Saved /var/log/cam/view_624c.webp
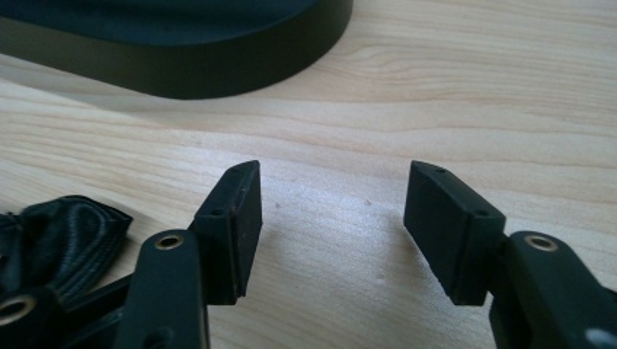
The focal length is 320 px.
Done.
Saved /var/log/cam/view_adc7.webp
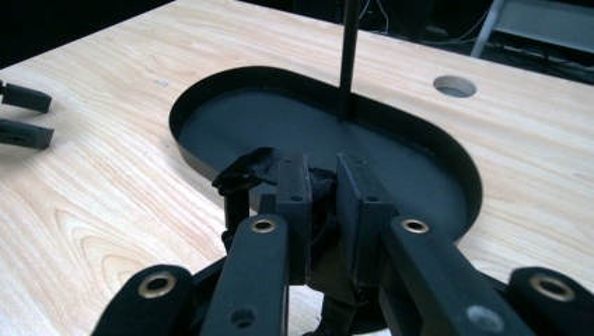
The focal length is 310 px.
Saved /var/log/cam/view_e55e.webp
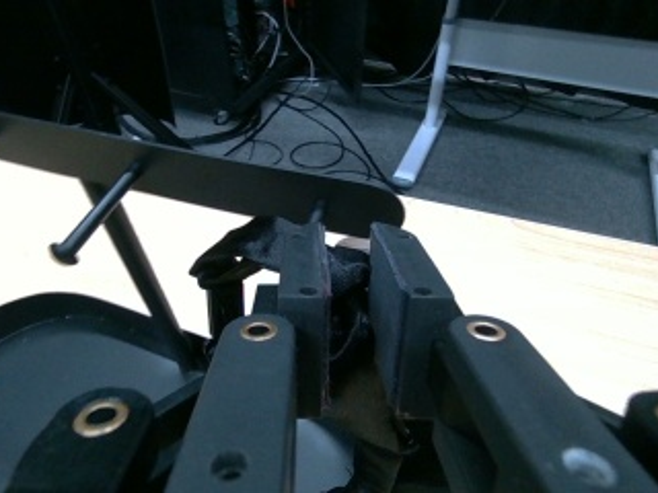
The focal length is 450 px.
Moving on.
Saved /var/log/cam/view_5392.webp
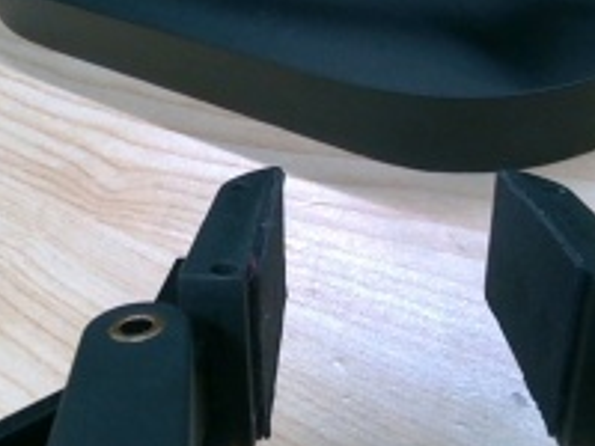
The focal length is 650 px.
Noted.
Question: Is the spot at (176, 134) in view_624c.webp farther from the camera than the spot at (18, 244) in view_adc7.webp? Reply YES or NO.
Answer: NO.

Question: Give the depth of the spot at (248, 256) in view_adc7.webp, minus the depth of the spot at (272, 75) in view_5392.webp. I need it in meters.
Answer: -0.120 m.

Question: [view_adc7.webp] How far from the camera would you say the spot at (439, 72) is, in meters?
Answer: 0.391 m.

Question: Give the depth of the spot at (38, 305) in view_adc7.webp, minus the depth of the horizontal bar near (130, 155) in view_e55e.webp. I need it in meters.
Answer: 0.060 m.

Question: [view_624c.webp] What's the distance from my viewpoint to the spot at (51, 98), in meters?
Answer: 0.153 m.

